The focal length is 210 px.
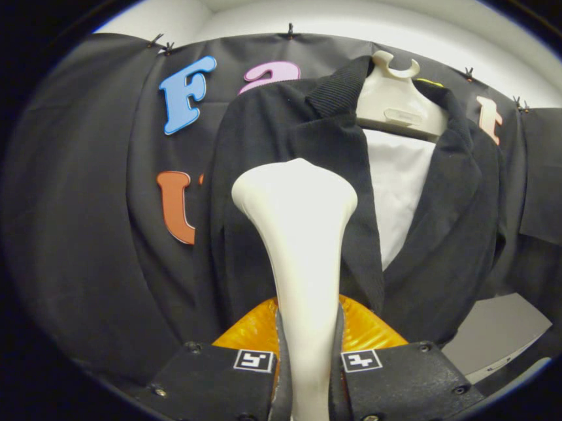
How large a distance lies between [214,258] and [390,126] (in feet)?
0.859

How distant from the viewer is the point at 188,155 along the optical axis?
0.683 meters

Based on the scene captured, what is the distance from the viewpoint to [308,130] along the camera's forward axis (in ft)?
0.616

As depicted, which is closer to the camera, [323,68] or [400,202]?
[400,202]

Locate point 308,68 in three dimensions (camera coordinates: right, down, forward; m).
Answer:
(0.072, -0.585, 0.584)

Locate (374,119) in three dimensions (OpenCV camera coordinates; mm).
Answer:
(97, -115, 193)

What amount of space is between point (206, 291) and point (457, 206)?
1.037ft

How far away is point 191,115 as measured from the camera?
0.648 m

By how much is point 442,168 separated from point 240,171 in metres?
0.207

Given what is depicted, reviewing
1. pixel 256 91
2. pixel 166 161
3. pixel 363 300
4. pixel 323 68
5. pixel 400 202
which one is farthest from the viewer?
pixel 166 161

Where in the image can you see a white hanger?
(395,108)

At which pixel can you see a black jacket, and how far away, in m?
(451, 235), 0.172 m

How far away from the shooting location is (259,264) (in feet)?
0.666

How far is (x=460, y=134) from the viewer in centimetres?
15.8

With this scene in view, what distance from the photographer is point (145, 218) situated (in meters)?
0.690

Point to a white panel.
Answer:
(399, 183)

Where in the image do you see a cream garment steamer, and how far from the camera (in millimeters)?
[301,235], 122 millimeters

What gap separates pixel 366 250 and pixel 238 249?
0.124 m

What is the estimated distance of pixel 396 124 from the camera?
0.624ft

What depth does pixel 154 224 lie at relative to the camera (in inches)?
27.74

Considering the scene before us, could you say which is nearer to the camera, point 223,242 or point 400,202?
point 400,202
